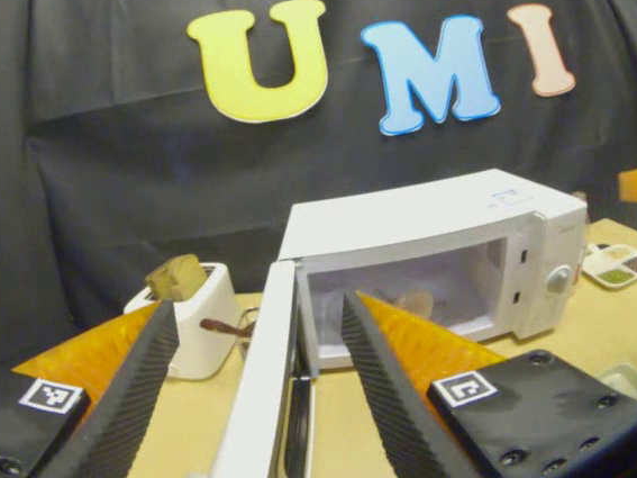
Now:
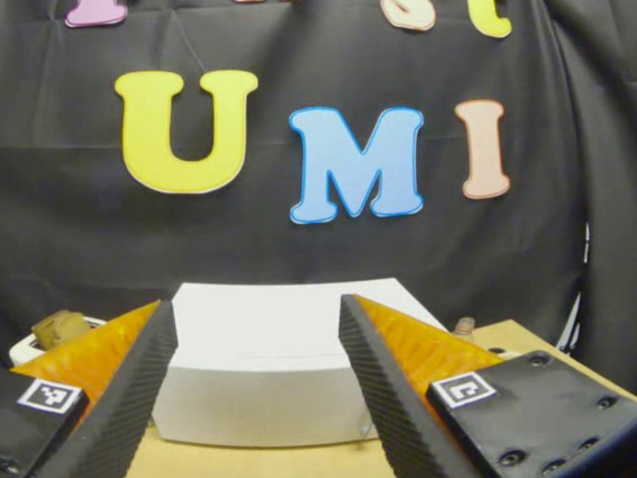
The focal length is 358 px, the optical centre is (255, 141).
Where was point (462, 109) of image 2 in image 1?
[514, 14]
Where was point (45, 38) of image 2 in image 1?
[106, 5]
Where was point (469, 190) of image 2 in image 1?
[539, 88]
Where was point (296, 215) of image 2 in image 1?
[385, 127]
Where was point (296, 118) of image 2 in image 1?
[367, 34]
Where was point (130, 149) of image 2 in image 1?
[214, 86]
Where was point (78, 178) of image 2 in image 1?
[163, 126]
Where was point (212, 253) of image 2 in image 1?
[308, 177]
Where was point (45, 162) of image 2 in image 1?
[131, 114]
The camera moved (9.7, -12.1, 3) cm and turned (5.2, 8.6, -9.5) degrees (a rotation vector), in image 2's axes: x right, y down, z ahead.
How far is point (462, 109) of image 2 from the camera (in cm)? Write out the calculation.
Same point in image 1: (514, 14)
Lens distortion: too large to triangulate
Estimated depth: about 92.5 cm
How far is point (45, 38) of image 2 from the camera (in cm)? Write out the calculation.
Same point in image 1: (106, 5)
Lens distortion: too large to triangulate
Estimated depth: about 85.5 cm
